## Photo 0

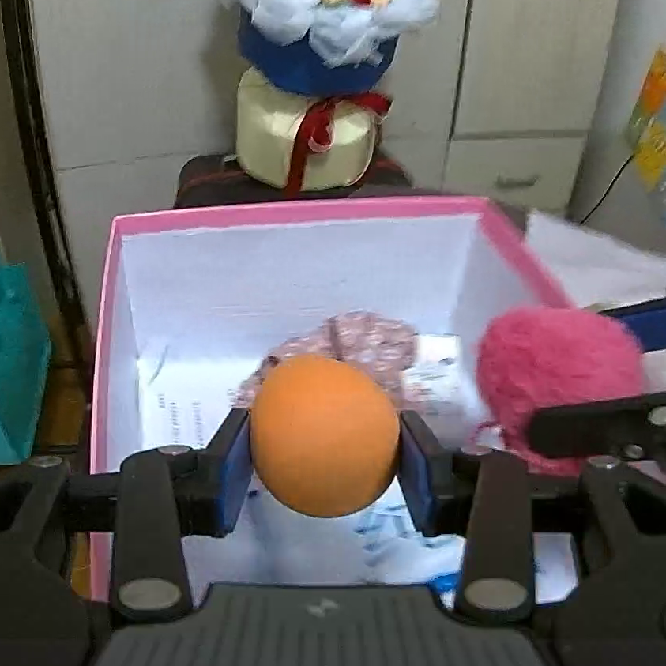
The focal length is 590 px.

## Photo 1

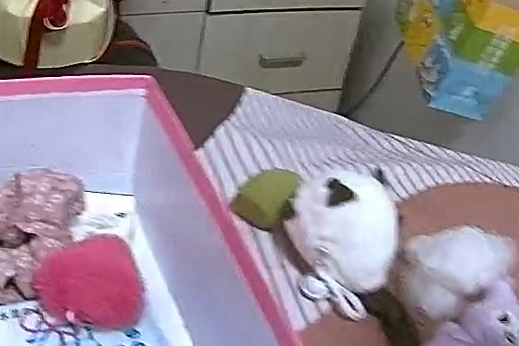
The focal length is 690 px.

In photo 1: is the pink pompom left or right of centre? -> Left
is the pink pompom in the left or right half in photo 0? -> Right
